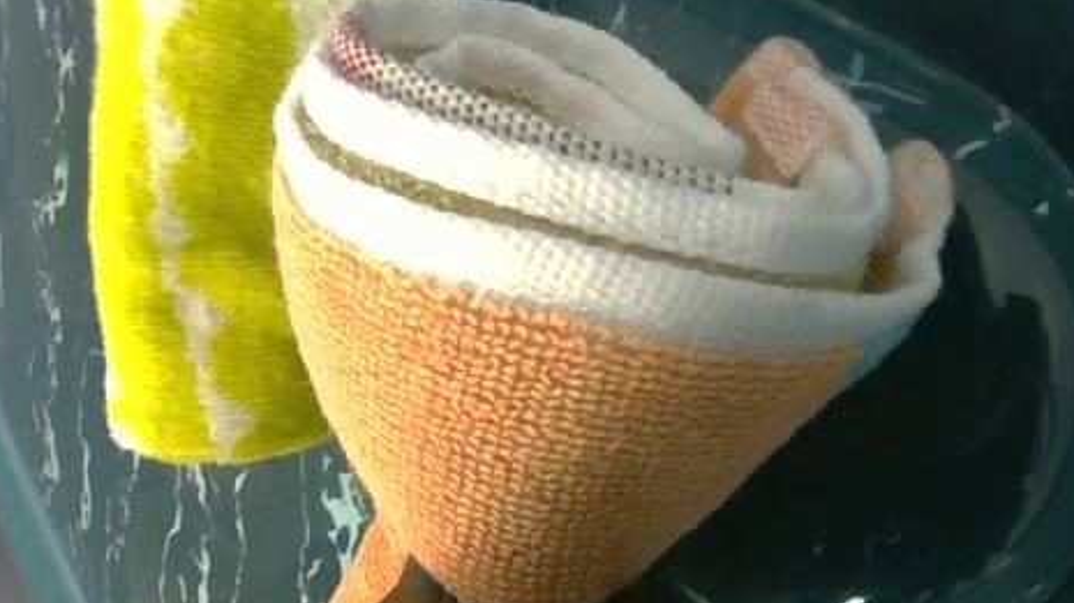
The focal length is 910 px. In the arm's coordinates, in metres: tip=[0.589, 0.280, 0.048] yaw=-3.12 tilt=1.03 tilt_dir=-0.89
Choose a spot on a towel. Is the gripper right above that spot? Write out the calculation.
Towel: at (580, 289)
Going straight down, the gripper lands at: (655, 495)
Gap right in the image ~ 0.050 m, after correcting for the viewing angle (in raw pixels, the point is left of the landing spot)
Gap up in the image ~ 0.038 m
Image right, in the arm's axes = (cos(yaw), sin(yaw)) = (cos(-3.12), sin(-3.12)) = (-1.000, -0.022)
Image up, in the arm's axes = (-sin(yaw), cos(yaw)) = (0.022, -1.000)
Move = gap right * image right + gap up * image up = 0.050 * (-1.000, -0.022) + 0.038 * (0.022, -1.000) = (-0.049, -0.039) m
New position = tip + move = (0.589, 0.280) + (-0.049, -0.039) = (0.540, 0.241) m
Length of the move = sqrt((-0.049)**2 + (-0.039)**2) = 0.063 m
Lined up (within 0.02 m)? 0.063 >= 0.02, so no
